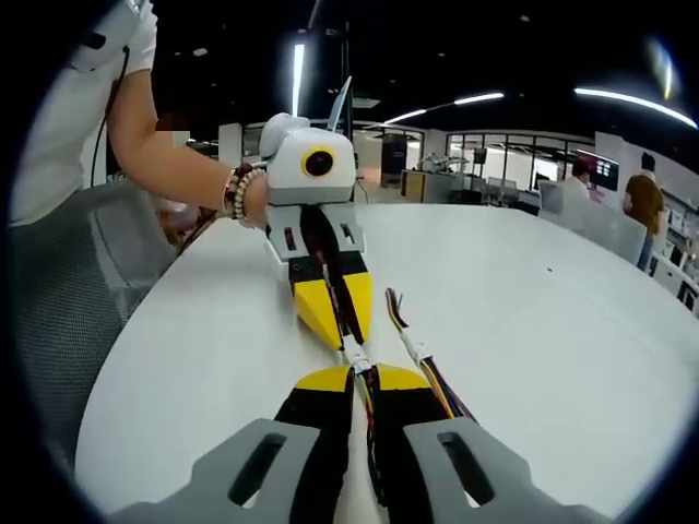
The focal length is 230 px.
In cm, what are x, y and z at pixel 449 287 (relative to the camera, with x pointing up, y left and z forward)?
(-2.3, -10.4, 24.7)

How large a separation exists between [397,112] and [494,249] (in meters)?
6.485

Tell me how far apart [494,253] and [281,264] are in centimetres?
34.7

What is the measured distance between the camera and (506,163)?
470.6 centimetres

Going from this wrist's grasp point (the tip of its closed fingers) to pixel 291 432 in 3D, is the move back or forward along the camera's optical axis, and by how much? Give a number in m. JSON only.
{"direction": "back", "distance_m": 0.074}

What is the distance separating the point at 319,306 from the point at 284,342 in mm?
53

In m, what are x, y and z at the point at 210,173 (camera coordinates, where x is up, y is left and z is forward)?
(0.113, 0.176, 0.220)

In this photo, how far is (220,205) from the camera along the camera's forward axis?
229mm

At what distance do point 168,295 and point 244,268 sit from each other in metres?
0.112

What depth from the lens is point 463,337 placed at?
173 mm

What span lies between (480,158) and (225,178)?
5475 mm

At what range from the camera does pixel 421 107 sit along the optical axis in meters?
4.894

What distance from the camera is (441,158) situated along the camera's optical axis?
17.025ft

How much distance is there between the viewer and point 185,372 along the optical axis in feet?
0.408

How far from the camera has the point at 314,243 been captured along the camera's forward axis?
194 millimetres

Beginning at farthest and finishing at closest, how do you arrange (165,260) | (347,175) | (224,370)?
(165,260)
(347,175)
(224,370)

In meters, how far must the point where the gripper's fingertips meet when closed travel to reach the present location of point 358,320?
0.030

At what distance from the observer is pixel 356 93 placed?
4389 millimetres

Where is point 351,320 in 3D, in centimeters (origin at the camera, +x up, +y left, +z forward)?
(-3.5, 0.4, 14.9)

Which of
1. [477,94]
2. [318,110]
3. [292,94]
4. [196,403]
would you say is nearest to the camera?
[196,403]

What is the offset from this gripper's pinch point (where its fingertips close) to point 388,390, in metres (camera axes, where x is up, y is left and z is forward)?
(0.005, -0.001, -0.043)

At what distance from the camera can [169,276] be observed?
0.255 m

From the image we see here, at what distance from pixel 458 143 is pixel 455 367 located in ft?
23.054

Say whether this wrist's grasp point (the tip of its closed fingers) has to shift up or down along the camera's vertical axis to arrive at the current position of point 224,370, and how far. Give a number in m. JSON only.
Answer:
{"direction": "down", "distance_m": 0.019}

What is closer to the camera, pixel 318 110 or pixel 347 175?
pixel 347 175

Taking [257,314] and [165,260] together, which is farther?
[165,260]

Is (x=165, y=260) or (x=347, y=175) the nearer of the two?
(x=347, y=175)
